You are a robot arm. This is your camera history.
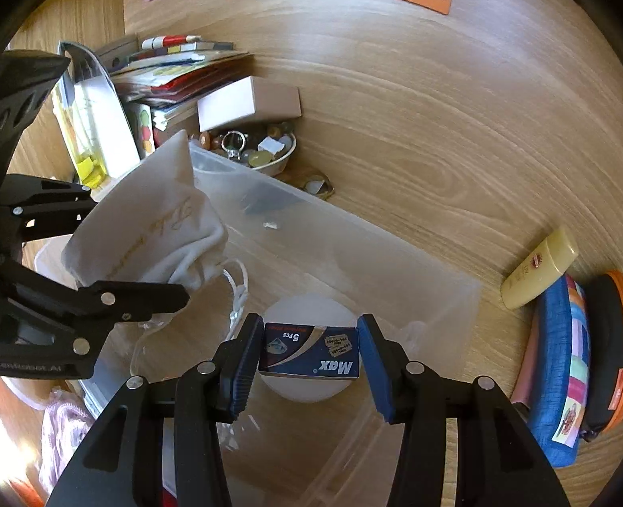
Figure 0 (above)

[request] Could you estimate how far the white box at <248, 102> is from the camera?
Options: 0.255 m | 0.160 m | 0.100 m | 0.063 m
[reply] 0.160 m
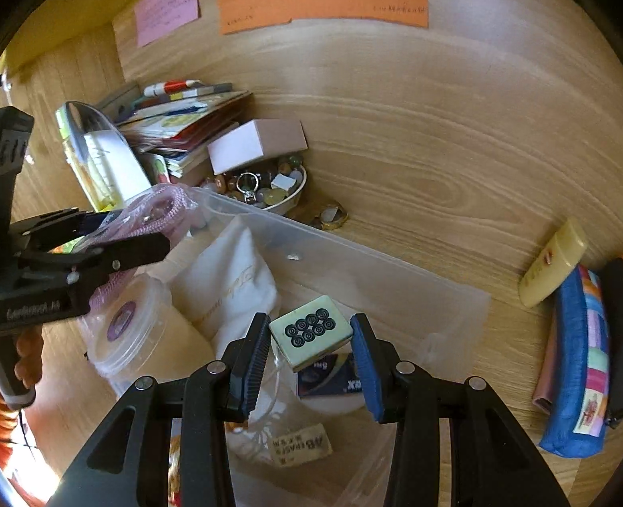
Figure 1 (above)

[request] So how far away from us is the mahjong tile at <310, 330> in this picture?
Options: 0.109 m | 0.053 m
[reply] 0.109 m
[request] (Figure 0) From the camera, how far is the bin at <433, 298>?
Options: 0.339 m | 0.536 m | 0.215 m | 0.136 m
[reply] 0.136 m
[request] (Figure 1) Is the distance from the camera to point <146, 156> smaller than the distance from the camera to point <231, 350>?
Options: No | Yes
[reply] No
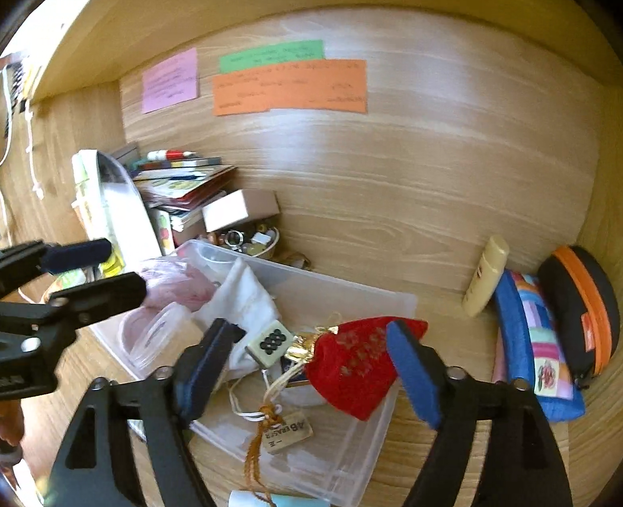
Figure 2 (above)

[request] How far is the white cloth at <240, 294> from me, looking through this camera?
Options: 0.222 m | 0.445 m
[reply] 0.222 m
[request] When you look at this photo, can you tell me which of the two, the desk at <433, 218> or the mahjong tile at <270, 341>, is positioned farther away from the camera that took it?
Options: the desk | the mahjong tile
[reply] the desk
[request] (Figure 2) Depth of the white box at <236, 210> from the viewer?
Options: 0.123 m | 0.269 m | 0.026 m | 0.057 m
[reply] 0.269 m
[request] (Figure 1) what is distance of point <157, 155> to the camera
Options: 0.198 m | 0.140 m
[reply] 0.198 m
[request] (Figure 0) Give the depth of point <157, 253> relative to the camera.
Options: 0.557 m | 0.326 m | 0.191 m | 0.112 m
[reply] 0.112 m
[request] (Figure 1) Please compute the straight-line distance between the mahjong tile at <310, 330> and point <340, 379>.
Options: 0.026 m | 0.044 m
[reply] 0.044 m
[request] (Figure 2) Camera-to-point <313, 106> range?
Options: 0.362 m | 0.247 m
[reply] 0.247 m
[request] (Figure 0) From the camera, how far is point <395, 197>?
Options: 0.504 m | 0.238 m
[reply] 0.238 m
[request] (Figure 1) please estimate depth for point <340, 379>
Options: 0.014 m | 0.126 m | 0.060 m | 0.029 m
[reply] 0.126 m
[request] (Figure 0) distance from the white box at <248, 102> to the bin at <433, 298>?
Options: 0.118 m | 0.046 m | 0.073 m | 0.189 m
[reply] 0.189 m
